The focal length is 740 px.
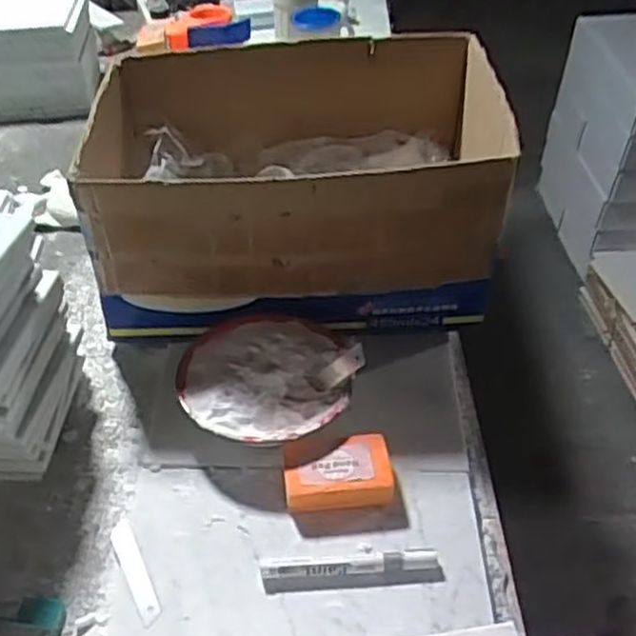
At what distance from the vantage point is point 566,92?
1.88m

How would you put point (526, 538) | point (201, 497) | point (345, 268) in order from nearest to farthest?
point (201, 497) → point (345, 268) → point (526, 538)

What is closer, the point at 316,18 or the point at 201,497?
the point at 201,497

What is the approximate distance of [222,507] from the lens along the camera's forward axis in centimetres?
63.6

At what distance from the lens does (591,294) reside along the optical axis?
1876 mm

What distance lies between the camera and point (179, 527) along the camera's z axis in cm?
62.5

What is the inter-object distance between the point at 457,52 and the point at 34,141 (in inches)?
26.99

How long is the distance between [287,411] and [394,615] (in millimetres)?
203

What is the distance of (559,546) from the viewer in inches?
58.61

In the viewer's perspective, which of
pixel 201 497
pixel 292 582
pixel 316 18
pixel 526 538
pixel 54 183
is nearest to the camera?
pixel 292 582

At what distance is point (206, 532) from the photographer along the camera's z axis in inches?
24.31

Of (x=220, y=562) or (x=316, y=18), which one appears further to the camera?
(x=316, y=18)

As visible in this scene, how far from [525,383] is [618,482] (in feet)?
1.00

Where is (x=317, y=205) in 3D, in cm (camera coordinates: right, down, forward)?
(-0.2, -10.0, 67.9)

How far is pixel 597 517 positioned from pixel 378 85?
1049 millimetres

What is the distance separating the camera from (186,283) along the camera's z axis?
74.0cm

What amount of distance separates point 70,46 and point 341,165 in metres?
0.55

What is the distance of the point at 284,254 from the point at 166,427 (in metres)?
0.20

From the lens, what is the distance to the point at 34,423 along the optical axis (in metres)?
0.66

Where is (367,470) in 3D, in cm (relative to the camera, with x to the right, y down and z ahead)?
(4.2, 13.2, 63.7)

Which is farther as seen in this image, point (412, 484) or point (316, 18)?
point (316, 18)

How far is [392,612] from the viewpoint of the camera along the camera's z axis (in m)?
0.57

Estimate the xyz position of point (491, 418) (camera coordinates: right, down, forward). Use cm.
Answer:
(39.6, 23.3, 173.3)
